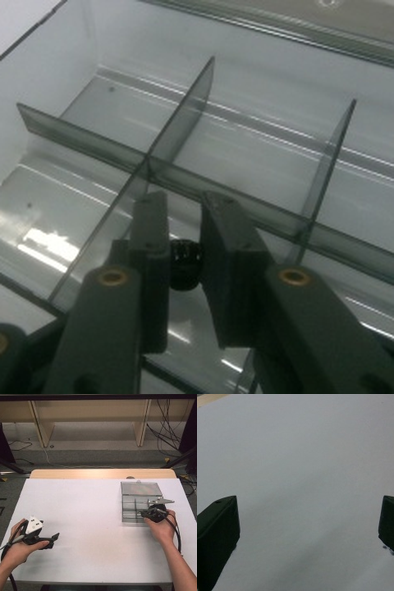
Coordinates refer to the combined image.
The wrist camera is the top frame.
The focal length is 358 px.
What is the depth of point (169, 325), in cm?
12.0
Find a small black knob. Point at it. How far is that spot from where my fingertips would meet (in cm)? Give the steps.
Where the fingertips would meet: pixel (180, 217), depth ≈ 11.2 cm
Small black knob: pixel (183, 261), depth ≈ 9.5 cm
Forward = object depth − fingertip depth = 9.5 − 11.2 = -1.7 cm
Right of the fingertips ≈ -0.1 cm
Down from the fingertips ≈ 1.1 cm
Distance = √(forward² + right² + down²) = √((-1.7)² + (-0.1)² + 1.1²) = 2.0 cm
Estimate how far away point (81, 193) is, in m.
0.147
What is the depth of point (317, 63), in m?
0.141
